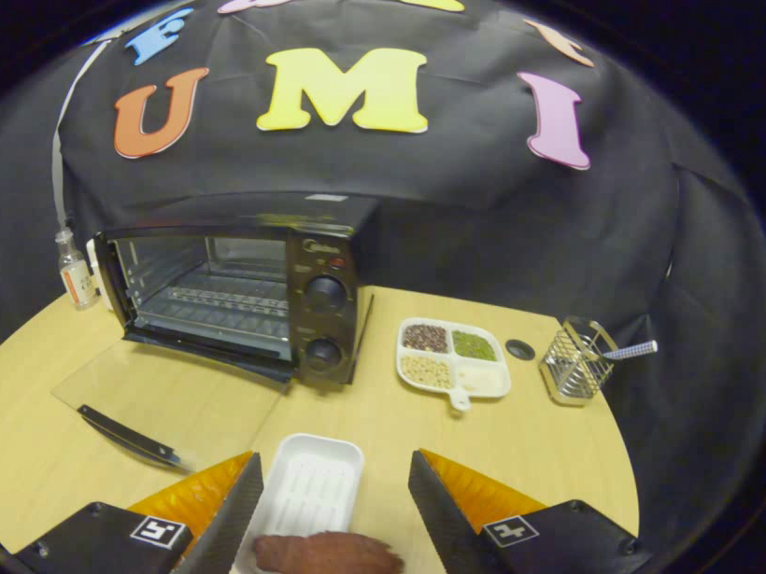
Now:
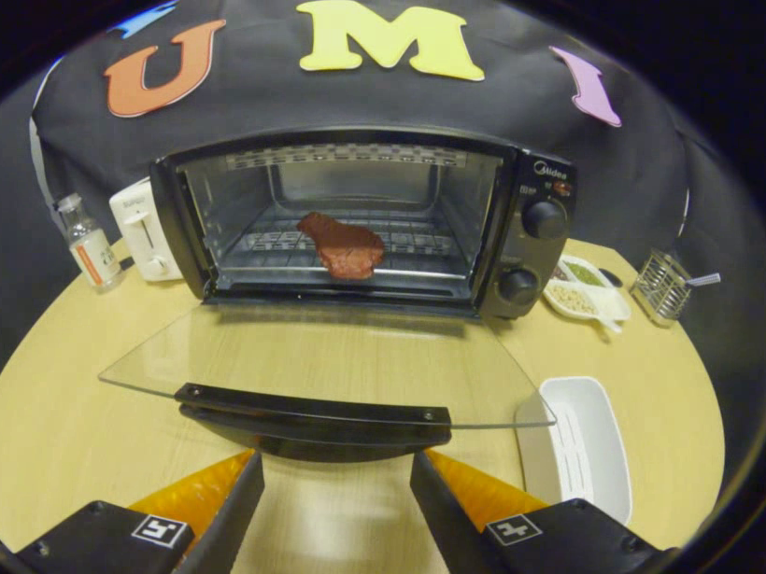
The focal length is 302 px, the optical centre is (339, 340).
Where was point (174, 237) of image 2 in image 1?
[108, 286]
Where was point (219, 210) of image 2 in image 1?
[143, 269]
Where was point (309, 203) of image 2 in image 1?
[234, 263]
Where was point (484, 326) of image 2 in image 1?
[309, 386]
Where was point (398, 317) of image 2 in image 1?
[244, 368]
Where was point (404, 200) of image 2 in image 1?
hidden
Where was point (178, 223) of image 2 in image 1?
[109, 277]
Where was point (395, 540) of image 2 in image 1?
hidden
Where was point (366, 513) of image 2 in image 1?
[145, 486]
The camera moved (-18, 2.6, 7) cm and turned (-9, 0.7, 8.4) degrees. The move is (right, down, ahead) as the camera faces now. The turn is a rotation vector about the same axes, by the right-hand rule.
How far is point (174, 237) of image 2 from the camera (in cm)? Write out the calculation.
Same point in image 1: (108, 286)
Lens distortion: too large to triangulate
Estimated depth: about 23.0 cm
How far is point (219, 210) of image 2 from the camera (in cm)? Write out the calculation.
Same point in image 1: (143, 269)
Lens distortion: too large to triangulate
Estimated depth: about 26.1 cm
